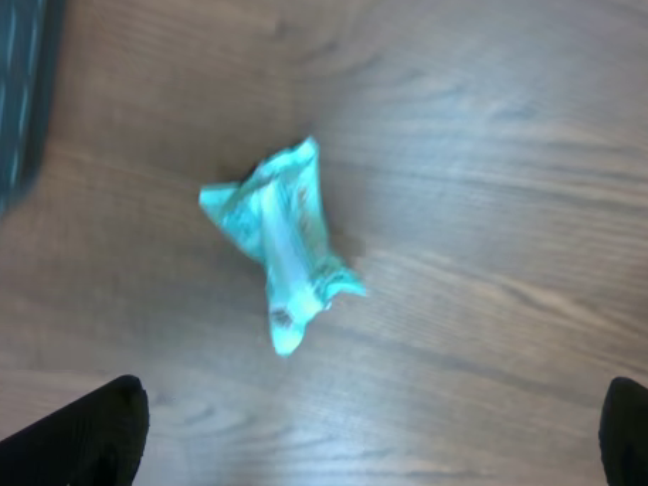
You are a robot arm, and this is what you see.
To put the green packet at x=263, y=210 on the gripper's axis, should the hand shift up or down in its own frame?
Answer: Move the gripper down.
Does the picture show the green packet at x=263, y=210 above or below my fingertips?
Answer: In the picture, the green packet at x=263, y=210 is above the fingertips.
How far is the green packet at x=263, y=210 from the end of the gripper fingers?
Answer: 20.6 cm away.
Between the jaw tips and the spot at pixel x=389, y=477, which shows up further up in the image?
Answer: The jaw tips are further up in the image.
